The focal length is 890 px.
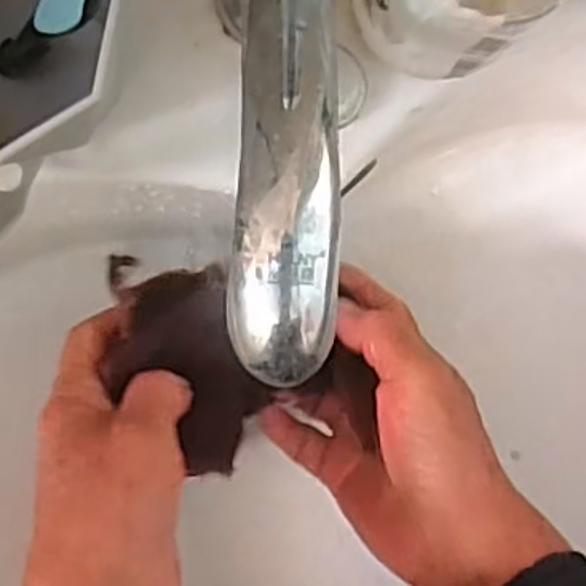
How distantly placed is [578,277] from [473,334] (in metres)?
0.068

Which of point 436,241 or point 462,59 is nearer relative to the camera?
point 462,59

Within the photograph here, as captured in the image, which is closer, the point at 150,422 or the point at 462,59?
the point at 462,59

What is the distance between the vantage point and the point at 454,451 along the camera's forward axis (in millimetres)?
370

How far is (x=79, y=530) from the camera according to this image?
1.100ft

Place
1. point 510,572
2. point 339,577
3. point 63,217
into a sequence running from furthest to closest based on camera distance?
point 339,577, point 63,217, point 510,572

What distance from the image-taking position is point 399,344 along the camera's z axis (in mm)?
398

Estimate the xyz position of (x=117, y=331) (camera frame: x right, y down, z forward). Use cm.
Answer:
(-7.8, 1.7, 40.0)

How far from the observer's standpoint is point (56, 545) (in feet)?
1.098

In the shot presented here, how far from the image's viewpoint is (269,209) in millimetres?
248

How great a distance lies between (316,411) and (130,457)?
0.426 feet

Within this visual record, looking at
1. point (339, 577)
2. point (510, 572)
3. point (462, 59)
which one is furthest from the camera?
point (339, 577)

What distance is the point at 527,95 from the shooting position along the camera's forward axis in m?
0.438

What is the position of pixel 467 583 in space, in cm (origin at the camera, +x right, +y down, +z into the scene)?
(7.1, 11.7, 36.8)

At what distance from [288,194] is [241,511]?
0.278m

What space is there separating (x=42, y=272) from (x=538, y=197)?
277 millimetres

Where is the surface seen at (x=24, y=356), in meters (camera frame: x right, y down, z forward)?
(-0.142, 0.033, 0.479)

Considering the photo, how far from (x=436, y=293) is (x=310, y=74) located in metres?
0.275

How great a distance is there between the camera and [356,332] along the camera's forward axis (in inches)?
16.35

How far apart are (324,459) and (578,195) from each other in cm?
20.7

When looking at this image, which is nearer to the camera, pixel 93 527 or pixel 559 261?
pixel 93 527

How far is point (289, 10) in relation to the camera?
26.5 centimetres

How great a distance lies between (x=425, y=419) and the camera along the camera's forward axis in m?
0.378
